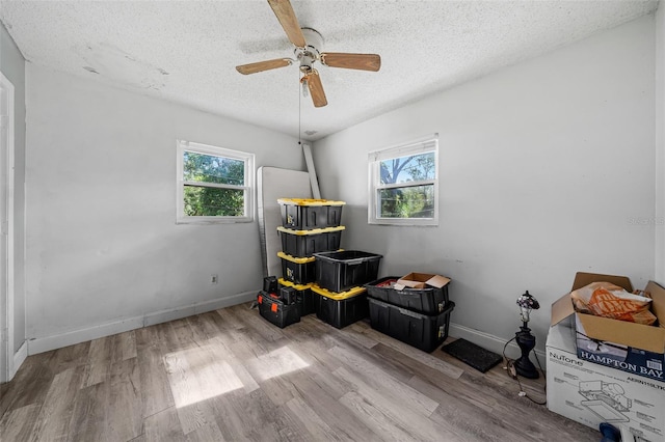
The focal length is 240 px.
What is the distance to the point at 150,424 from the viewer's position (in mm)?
1376

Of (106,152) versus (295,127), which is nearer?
(106,152)

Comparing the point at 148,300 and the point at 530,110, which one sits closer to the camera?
the point at 530,110

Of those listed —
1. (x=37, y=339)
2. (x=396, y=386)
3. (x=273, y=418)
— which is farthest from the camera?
(x=37, y=339)

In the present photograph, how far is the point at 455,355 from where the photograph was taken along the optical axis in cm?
204

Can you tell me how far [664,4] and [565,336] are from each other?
2.02 m

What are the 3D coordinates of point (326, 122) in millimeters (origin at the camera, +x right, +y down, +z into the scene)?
(-78, -1347, 3303)

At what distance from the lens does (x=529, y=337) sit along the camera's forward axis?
1.79 meters

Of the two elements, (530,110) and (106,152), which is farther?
(106,152)

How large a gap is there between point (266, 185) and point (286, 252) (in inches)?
39.4

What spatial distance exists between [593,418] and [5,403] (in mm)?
3508

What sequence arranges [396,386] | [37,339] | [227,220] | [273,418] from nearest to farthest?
[273,418]
[396,386]
[37,339]
[227,220]

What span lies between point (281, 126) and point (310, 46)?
1.88 meters

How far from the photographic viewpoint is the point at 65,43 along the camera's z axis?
5.93 feet

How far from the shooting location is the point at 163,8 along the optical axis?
1.50 m

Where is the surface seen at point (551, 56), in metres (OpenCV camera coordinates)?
(1.69, -1.27, 1.86)

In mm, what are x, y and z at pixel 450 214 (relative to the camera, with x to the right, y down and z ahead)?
(1184, -68, 2418)

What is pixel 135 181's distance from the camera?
254cm

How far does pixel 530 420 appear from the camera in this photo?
4.59 feet

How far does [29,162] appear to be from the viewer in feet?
6.75

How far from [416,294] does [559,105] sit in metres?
1.84

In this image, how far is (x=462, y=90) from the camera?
233cm

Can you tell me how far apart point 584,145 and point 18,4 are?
3.84 meters
